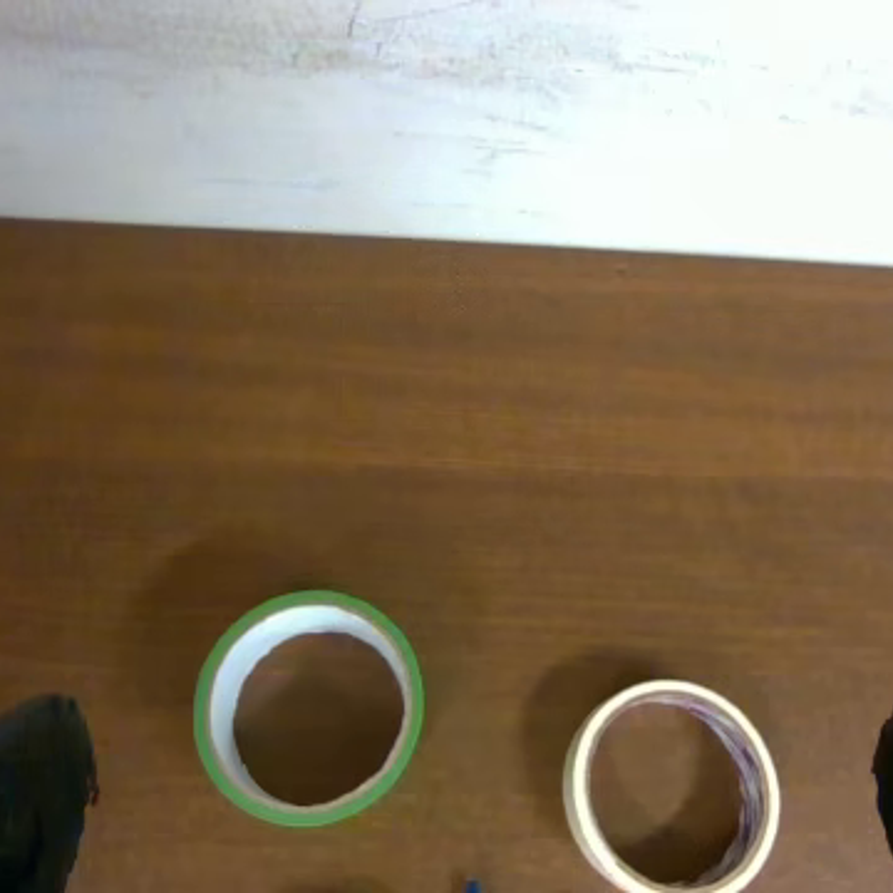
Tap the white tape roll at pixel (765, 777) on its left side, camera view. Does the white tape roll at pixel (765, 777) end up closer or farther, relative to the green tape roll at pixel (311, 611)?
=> farther
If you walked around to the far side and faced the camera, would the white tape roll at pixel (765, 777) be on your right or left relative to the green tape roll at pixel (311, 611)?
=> left
